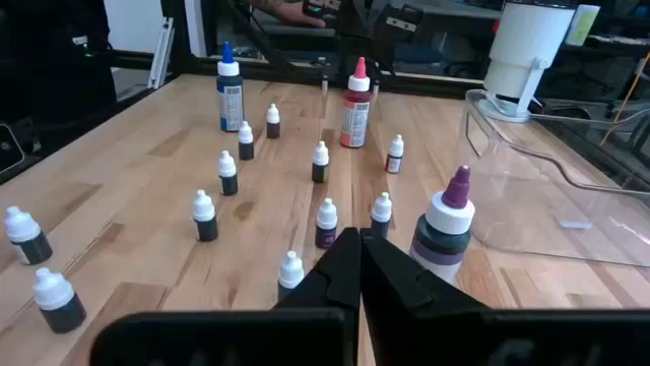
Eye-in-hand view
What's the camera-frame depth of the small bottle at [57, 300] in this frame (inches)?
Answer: 7.7 inches
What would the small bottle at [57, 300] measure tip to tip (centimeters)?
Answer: 4.2 centimeters
